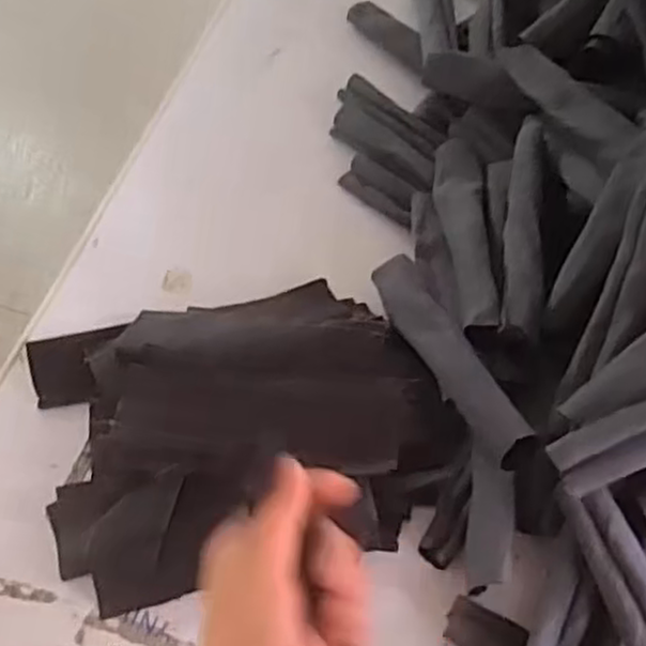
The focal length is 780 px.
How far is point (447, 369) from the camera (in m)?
0.531
